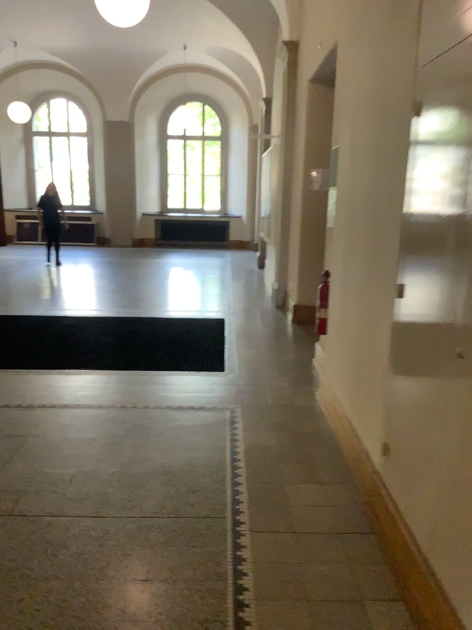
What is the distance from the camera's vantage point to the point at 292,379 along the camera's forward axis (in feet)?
14.1

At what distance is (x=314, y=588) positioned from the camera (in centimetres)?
200

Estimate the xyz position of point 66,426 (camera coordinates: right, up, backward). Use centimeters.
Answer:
(-106, -74, -331)

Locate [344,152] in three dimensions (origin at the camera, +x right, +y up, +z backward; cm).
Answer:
(60, 86, -290)

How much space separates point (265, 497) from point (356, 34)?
2.55 metres

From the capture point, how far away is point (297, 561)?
2.14 m

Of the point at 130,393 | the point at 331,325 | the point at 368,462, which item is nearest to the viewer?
the point at 368,462

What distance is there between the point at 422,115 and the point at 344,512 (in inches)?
69.6

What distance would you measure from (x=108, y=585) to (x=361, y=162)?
7.48ft

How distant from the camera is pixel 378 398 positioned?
2338mm

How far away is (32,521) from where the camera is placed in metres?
2.35

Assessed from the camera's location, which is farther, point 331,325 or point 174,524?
point 331,325

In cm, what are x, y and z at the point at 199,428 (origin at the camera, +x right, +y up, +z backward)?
(-23, -76, -335)

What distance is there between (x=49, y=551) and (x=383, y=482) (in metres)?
1.44

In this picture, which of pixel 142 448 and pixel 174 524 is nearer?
pixel 174 524

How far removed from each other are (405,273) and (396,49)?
1.08 metres

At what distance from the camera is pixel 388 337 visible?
85.4 inches

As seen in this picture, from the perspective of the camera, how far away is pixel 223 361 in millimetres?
4652

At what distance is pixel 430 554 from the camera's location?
1.70 metres

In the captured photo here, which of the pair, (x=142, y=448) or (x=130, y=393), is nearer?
(x=142, y=448)

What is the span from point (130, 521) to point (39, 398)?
5.45 ft

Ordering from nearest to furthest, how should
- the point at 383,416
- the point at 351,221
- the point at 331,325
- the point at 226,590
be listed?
the point at 226,590
the point at 383,416
the point at 351,221
the point at 331,325

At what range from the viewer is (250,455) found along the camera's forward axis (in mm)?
3016
